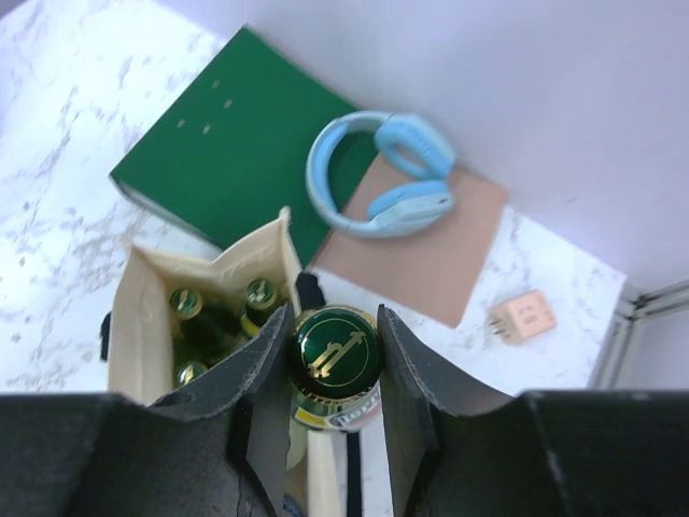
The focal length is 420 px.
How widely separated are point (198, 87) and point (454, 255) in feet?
1.48

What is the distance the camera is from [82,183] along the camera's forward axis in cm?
61.7

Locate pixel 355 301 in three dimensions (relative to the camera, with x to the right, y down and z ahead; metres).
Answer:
(0.019, 0.059, 0.600)

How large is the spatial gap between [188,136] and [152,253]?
1.022ft

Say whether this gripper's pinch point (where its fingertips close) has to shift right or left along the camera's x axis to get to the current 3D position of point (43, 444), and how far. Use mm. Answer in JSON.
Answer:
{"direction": "left", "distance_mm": 21}

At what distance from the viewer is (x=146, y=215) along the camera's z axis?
2.005 ft

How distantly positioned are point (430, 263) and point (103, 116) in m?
0.56

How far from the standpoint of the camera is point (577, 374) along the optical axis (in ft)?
1.97

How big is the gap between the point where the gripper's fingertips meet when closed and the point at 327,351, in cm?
4.8

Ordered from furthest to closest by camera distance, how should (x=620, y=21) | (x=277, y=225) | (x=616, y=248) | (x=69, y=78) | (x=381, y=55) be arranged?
1. (x=69, y=78)
2. (x=616, y=248)
3. (x=381, y=55)
4. (x=620, y=21)
5. (x=277, y=225)

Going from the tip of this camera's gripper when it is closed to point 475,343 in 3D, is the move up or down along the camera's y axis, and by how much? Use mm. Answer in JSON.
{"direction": "down", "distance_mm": 98}

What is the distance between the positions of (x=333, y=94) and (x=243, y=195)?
0.745 feet

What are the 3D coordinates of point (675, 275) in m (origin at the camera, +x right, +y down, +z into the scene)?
(0.488, 0.023, 0.610)

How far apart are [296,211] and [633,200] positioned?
1.483 feet

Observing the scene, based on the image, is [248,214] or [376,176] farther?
[376,176]

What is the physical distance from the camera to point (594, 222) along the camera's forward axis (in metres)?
0.61

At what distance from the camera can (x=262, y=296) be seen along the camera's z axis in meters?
0.40

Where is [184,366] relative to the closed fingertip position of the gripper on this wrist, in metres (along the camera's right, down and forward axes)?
(-0.137, 0.073, 0.219)

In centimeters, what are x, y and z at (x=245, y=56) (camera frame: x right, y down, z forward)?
(-14.8, -31.1, 64.1)

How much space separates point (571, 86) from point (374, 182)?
288 mm

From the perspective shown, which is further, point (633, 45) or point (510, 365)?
point (510, 365)

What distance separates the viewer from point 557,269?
25.84 inches

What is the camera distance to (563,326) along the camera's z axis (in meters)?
0.62

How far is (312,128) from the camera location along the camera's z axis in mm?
643

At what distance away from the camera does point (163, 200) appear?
558 millimetres

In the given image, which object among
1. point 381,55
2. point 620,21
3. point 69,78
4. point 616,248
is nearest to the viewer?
point 620,21

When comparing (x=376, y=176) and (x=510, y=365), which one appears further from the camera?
(x=376, y=176)
